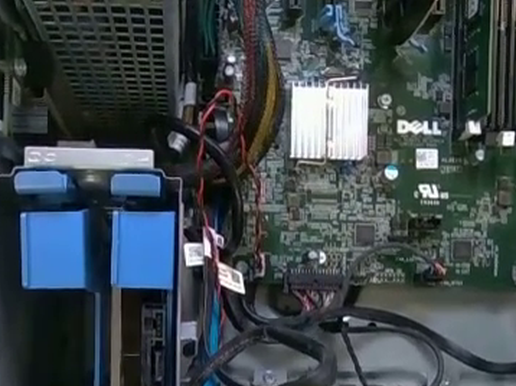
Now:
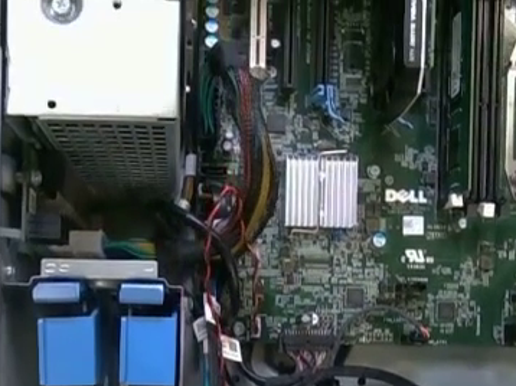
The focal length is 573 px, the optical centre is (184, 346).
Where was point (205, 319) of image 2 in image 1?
[204, 249]
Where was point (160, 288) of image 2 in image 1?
[157, 179]
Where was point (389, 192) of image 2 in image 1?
[401, 123]
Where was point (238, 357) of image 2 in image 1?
[241, 290]
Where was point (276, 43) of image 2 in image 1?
out of view
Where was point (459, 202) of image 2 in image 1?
[476, 129]
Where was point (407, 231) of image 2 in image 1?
[420, 164]
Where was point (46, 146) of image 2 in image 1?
[32, 36]
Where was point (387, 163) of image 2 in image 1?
[398, 92]
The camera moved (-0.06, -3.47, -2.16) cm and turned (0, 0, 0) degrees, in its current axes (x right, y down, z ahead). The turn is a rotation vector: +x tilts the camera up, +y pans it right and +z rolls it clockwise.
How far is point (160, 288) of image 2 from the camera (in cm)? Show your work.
Match in image 1: (157, 179)
Lens distortion: small
With the camera's turn undone = (157, 179) rotated by (0, 0, 0) degrees = (157, 179)
Disparity in y = 179 − 288 = -109 px
Pixels from centre = 179 − 346 = -167 px
Depth = (focal length × move down − pixels from centre × move ahead) / disparity = (573 × (-3.47) − (-167) × (-2.16)) / (-109) = (-1988.31 − 360.72) / (-109) = -2349.03 / (-109) = 21.6 cm
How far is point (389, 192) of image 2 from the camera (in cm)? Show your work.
Match in image 1: (401, 123)
Lens distortion: small
With the camera's turn undone = (401, 123) rotated by (0, 0, 0) degrees = (401, 123)
Disparity in y = 123 − 192 = -69 px
Pixels from centre = 123 − 346 = -223 px
Depth = (focal length × move down − pixels from centre × move ahead) / disparity = (573 × (-3.47) − (-223) × (-2.16)) / (-69) = (-1988.31 − 481.68) / (-69) = -2469.99 / (-69) = 35.8 cm
